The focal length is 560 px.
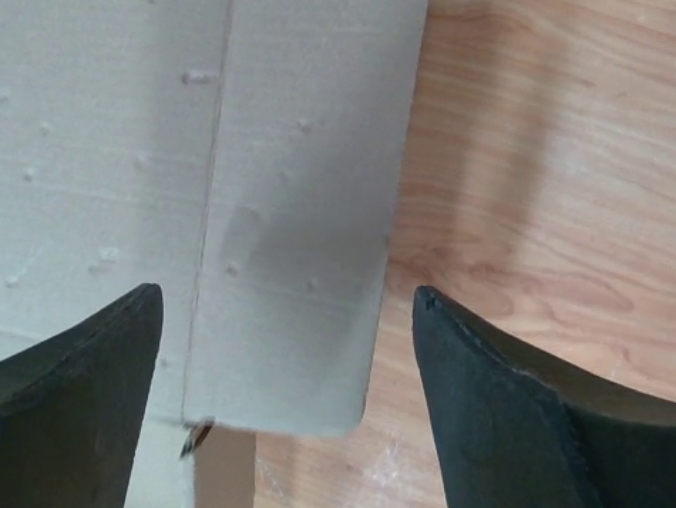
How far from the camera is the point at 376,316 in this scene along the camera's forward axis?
16.0 centimetres

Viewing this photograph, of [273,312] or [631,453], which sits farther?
[273,312]

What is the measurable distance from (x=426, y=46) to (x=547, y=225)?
0.072 metres

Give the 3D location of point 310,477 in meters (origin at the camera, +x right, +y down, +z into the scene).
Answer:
(-0.013, 0.105, 0.266)

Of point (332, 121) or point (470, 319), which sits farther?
point (332, 121)

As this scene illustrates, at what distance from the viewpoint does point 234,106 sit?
0.161 metres

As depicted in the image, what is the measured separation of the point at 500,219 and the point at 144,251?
0.391ft

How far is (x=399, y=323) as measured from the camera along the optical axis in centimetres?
21.9

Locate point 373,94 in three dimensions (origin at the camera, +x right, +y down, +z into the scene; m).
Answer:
(0.010, -0.044, 0.153)

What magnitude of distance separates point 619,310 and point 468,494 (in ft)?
0.383

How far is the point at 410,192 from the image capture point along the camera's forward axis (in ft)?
0.641

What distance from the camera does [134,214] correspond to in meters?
0.173

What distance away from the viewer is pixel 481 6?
0.166 meters

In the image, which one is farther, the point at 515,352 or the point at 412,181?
the point at 412,181

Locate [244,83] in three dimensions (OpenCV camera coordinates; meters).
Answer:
(-0.028, -0.051, 0.160)

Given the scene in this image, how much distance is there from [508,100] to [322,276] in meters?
0.081

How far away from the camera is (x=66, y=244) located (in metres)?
0.180

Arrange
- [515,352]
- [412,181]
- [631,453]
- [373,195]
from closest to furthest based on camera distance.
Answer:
1. [631,453]
2. [515,352]
3. [373,195]
4. [412,181]

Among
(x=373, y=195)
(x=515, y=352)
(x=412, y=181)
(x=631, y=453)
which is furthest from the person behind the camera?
(x=412, y=181)

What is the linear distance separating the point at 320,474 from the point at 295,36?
197 millimetres

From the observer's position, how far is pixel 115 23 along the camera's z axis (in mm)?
166

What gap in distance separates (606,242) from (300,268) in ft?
0.338

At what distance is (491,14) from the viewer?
166mm
